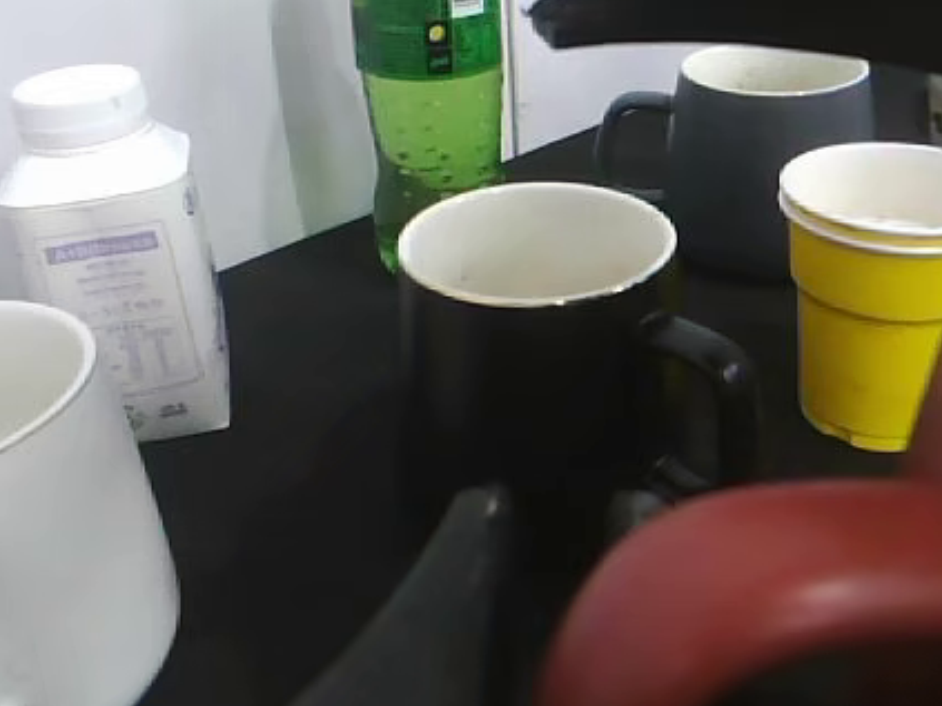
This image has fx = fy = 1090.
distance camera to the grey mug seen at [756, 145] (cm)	44.6
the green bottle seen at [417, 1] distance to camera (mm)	422
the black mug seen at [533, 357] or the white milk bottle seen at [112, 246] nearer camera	black mug
